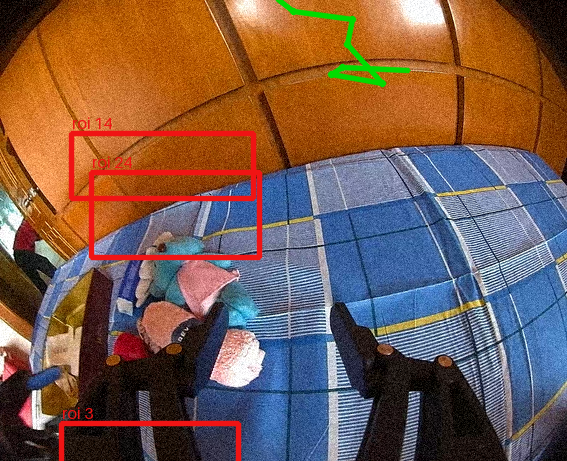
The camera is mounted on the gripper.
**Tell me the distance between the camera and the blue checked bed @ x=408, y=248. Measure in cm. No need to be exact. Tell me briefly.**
Maybe 20 centimeters.

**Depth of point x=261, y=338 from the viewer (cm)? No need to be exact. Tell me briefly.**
Somewhere near 19 centimeters.

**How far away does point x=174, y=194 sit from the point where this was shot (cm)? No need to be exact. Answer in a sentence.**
I'd estimate 44 centimeters.

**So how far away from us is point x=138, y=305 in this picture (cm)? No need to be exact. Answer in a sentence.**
That's 23 centimeters.

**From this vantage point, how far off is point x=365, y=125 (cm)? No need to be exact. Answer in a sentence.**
Its depth is about 32 centimeters.

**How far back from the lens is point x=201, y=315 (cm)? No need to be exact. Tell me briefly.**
Approximately 20 centimeters.

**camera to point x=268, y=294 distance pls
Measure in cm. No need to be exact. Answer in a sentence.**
Point x=268, y=294 sits about 22 centimeters away.

